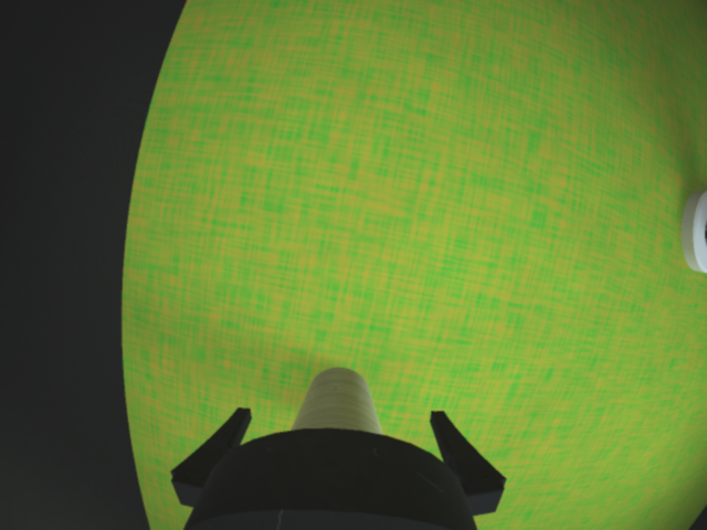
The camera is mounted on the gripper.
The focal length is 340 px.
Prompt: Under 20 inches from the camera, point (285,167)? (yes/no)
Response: Yes

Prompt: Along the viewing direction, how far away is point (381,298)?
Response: 23.9 centimeters

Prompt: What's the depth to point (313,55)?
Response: 21.3 centimeters

